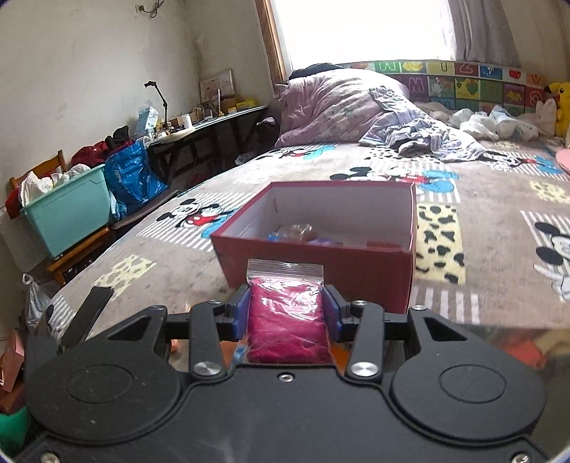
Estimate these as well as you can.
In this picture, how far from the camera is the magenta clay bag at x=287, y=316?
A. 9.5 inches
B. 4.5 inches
B.
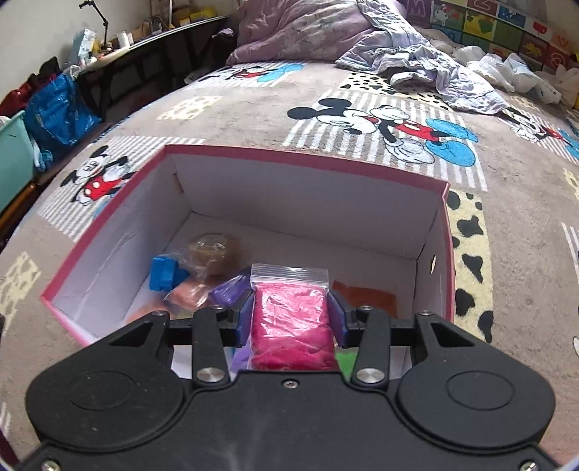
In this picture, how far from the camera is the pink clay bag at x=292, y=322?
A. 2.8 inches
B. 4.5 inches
B.
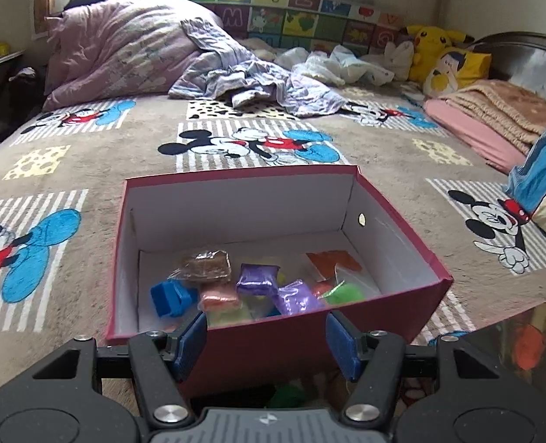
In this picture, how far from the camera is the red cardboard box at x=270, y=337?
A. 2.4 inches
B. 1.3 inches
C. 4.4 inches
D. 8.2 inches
D.
